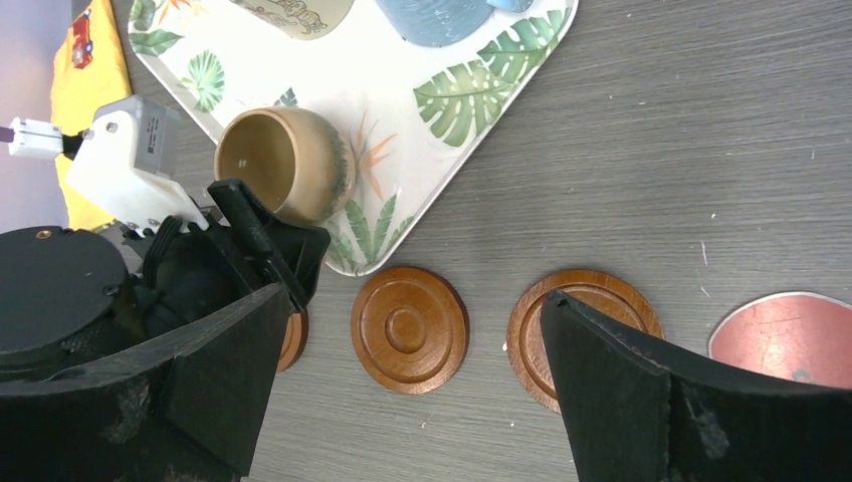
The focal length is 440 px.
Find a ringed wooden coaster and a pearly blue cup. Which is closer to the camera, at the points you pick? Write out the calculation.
Ringed wooden coaster: pixel (409, 313), depth ≈ 37.5 cm
Pearly blue cup: pixel (433, 22), depth ≈ 33.4 cm
Depths: 33.4 < 37.5
Closer: pearly blue cup
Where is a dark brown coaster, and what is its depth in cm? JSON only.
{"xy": [296, 338], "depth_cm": 42.1}
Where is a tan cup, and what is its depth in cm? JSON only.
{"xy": [270, 145], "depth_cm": 35.4}
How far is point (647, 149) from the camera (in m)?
0.30
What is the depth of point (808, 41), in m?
0.27
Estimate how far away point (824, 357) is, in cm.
26.5
